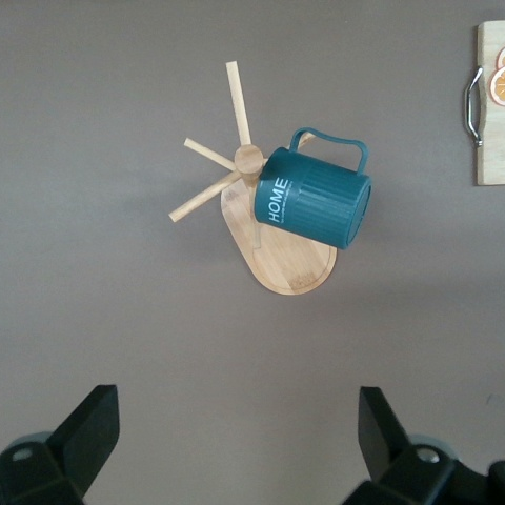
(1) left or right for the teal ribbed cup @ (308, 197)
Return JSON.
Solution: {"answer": "right"}
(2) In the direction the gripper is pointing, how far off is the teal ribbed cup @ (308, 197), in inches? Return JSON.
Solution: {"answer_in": 8.8}
